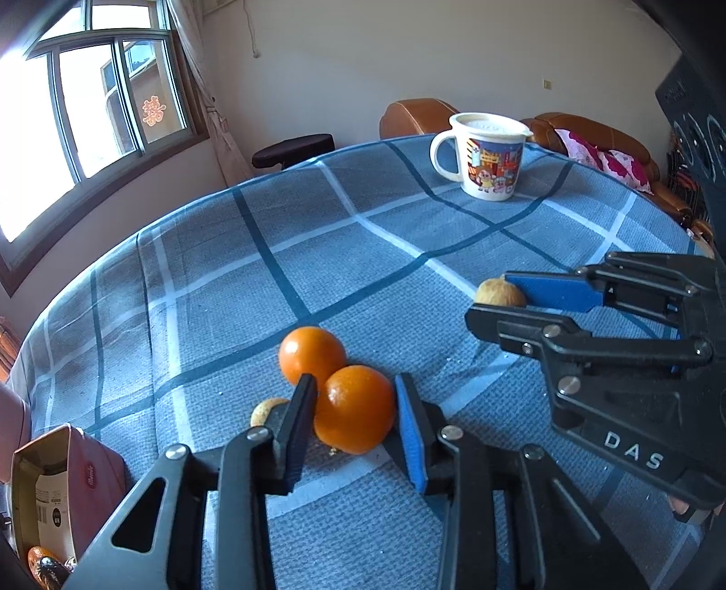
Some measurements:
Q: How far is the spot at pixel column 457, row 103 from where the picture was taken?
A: 171.2 cm
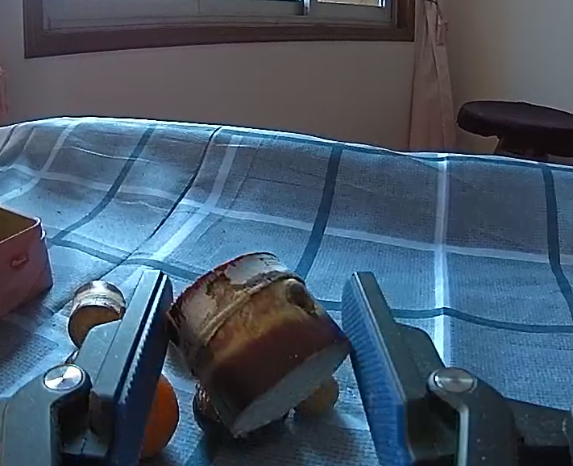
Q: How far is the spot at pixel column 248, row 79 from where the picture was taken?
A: 166.8 cm
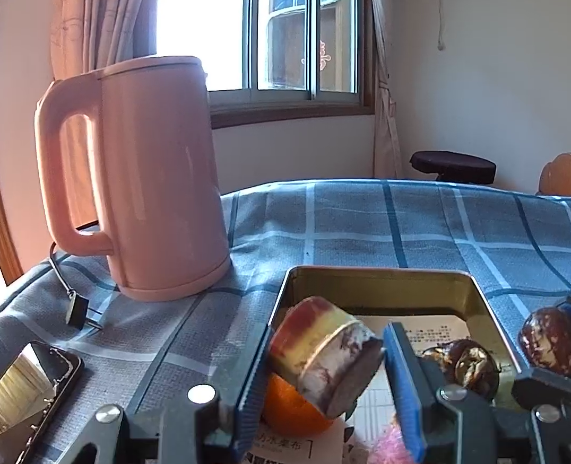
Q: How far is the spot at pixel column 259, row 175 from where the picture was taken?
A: 147.3 cm
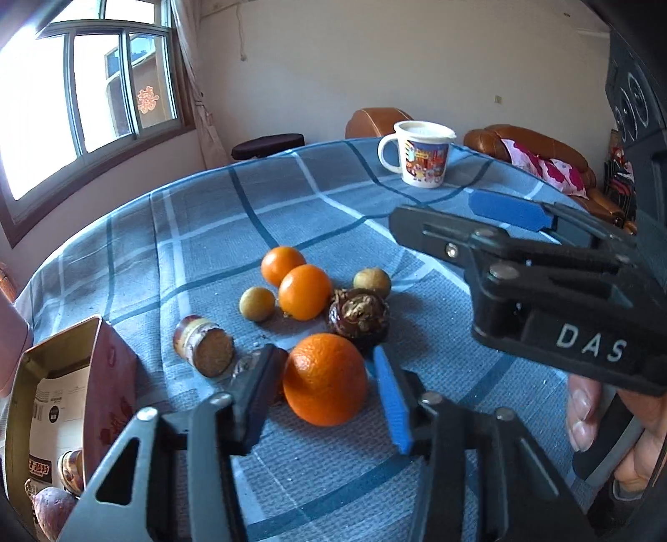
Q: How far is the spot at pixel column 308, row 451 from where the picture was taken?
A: 11.4 cm
